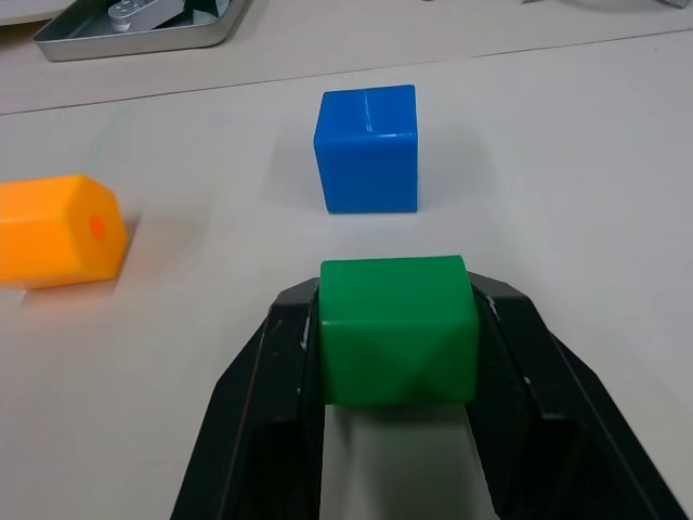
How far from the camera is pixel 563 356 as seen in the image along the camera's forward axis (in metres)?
0.064

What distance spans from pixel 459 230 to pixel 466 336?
2.58 inches

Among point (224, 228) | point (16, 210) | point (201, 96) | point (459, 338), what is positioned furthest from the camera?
point (201, 96)

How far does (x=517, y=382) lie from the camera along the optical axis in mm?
62

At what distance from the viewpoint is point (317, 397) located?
0.241 feet

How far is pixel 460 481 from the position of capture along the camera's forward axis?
0.084 m

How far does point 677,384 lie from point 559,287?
0.109 feet

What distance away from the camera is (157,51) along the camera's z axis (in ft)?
0.864

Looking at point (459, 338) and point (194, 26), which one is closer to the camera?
point (459, 338)

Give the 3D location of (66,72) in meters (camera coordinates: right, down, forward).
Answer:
(-0.179, -0.118, 0.269)

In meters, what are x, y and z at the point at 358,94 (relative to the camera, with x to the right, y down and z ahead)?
(0.004, -0.053, 0.139)

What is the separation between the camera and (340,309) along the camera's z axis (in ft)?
0.257

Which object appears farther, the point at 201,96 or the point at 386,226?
the point at 201,96

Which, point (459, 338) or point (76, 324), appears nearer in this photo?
point (459, 338)

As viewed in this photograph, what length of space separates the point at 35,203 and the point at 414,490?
121 mm

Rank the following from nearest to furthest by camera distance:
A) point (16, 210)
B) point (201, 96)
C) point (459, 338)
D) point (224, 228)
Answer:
point (459, 338), point (16, 210), point (224, 228), point (201, 96)

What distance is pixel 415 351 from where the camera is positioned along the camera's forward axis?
7.6 cm

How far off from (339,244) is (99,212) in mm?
75

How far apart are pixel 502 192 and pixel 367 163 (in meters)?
0.049

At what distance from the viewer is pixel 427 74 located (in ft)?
0.674

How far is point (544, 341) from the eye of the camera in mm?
65

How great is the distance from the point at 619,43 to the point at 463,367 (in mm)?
210

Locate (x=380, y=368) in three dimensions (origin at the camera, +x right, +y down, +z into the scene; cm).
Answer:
(0.6, 2.1, 7.8)
